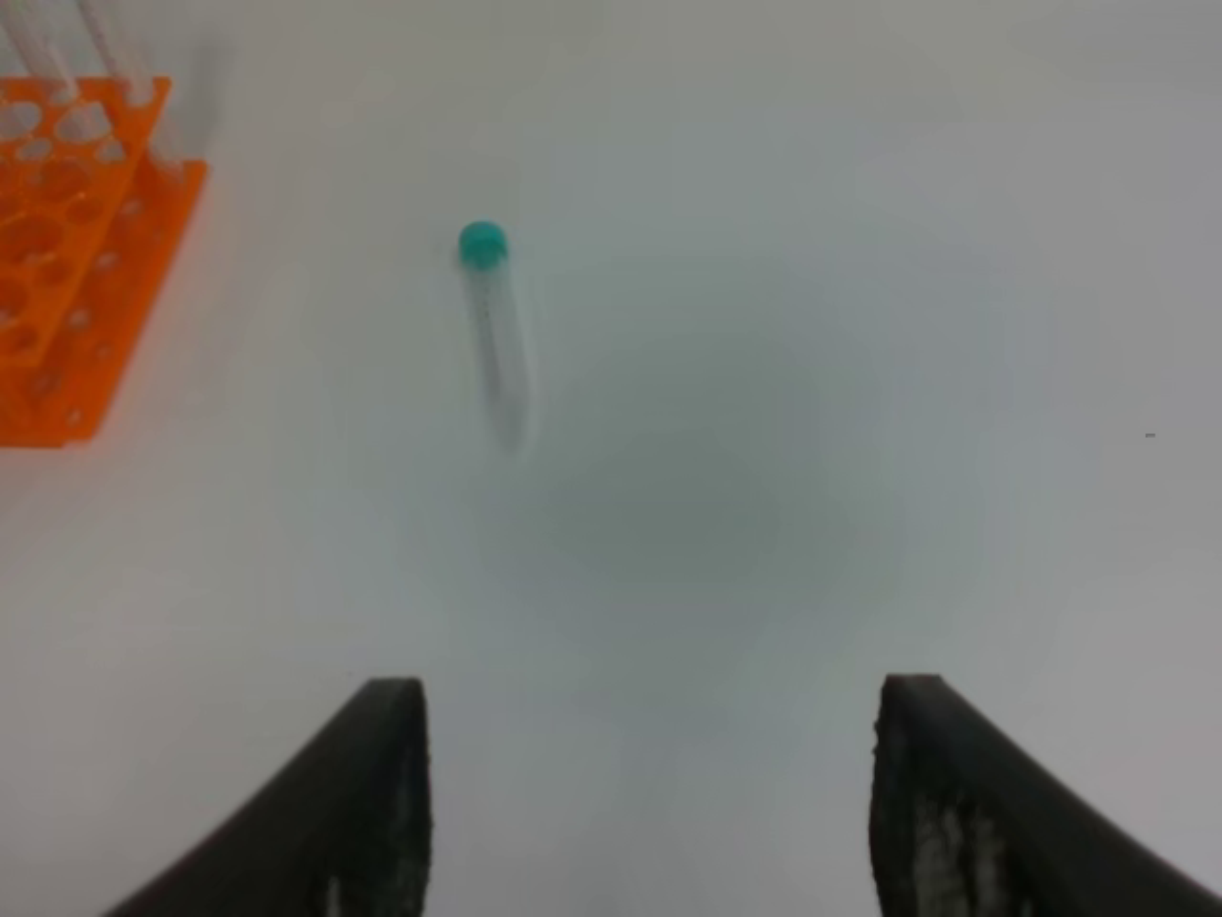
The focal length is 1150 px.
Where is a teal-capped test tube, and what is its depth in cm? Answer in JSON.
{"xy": [482, 243], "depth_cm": 47.4}
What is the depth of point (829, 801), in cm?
33.6
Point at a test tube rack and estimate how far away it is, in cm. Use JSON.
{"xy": [96, 214], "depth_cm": 43.4}
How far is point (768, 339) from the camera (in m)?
0.441
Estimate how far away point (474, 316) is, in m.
0.455
